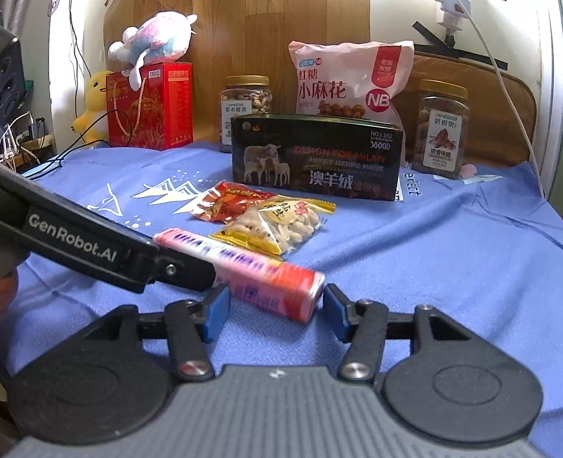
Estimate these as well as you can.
Prompt: I'd like to know the distance between the plush toy near (154,37) and the surface at (105,65).
A) 18.9 cm B) 36.7 cm
Response: B)

Prompt: what is distance of the plush toy near (154,37) to the camera
A) 81.8 cm B) 39.3 cm
Response: B)

Prompt: The surface at (339,56) or the surface at (345,288), farther from camera?
A) the surface at (345,288) B) the surface at (339,56)
Response: B)

